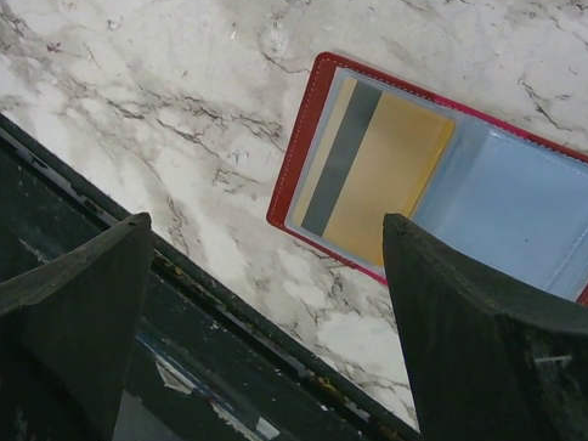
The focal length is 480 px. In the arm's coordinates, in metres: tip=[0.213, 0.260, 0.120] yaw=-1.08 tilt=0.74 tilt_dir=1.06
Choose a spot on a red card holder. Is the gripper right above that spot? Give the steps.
Red card holder: at (327, 63)
Where the gripper would land: (359, 153)
Gap right in the image ≈ -0.017 m
Gap up in the image ≈ 0.042 m
Image right, in the arm's axes = (cos(yaw), sin(yaw)) = (cos(-1.08), sin(-1.08)) = (0.471, -0.882)
Image up, in the arm's axes = (-sin(yaw), cos(yaw)) = (0.882, 0.471)
Move = gap right × image right + gap up × image up = -0.017 × (0.471, -0.882) + 0.042 × (0.882, 0.471) = (0.029, 0.035) m
Target = tip + move = (0.213, 0.260) + (0.029, 0.035) = (0.242, 0.295) m
Length of the move = √(0.029² + 0.035²) = 0.045 m
Lined up (within 0.02 m)? 0.045 ≥ 0.02, so no
